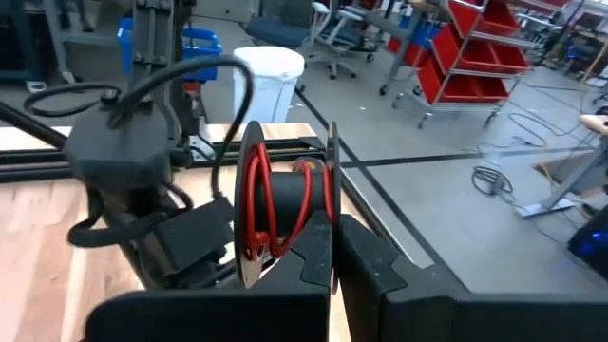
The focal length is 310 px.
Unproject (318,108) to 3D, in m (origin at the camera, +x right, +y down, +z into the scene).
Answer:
(0.125, -0.600, 2.908)

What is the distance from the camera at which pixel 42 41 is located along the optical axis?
2.003m

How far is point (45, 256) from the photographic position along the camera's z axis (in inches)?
18.13

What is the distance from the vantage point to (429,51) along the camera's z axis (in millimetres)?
3112

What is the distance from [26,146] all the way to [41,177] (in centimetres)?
10.8

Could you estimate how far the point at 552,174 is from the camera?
2832mm

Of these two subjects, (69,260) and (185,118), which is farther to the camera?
(185,118)

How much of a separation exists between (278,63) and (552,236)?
7.235 ft

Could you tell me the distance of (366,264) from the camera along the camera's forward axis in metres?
0.069

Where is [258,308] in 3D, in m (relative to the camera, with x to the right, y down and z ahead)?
(-0.005, 0.015, 0.035)

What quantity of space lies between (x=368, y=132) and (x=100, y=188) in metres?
2.654

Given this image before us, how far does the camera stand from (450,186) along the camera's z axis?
2341 mm

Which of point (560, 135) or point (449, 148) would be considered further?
point (560, 135)

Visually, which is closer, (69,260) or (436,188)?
(69,260)

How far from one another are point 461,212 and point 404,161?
1.950 ft

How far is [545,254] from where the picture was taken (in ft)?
6.452

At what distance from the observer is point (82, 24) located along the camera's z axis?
206.3 cm

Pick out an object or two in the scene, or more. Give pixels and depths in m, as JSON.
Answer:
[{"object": "small reel", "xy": [286, 203], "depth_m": 0.118}]
